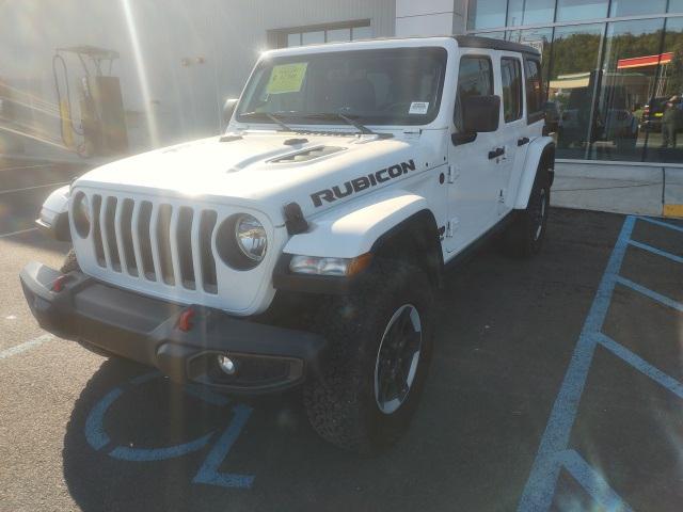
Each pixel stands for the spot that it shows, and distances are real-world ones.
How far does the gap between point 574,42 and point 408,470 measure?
36.8 feet

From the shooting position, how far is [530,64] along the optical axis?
5.07 m

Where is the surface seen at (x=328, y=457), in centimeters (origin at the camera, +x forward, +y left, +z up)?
(253, 6, -98)

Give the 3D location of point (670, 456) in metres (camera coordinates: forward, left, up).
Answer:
(2.49, -1.57, -0.95)

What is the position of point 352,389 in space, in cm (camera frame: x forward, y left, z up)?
(213, -5, -55)

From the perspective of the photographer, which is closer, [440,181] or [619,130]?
[440,181]

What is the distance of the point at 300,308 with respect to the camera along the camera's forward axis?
7.45 feet

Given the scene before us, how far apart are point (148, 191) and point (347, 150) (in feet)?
3.56

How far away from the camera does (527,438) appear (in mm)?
2643

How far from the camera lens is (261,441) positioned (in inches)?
104

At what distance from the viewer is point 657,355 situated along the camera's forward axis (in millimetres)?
3434

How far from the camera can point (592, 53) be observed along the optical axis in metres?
11.0

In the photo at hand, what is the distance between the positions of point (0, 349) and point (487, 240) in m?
3.61

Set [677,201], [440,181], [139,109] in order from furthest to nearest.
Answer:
[139,109]
[677,201]
[440,181]

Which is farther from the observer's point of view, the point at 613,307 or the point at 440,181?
the point at 613,307

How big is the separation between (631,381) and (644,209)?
214 inches

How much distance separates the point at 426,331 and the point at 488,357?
3.20 feet

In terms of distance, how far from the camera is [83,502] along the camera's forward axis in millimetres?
2238

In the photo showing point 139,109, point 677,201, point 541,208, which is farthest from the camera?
point 139,109

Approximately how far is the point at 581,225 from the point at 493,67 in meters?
3.65

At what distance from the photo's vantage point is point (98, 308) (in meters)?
2.29

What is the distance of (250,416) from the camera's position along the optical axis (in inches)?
112

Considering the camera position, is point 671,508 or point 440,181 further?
point 440,181
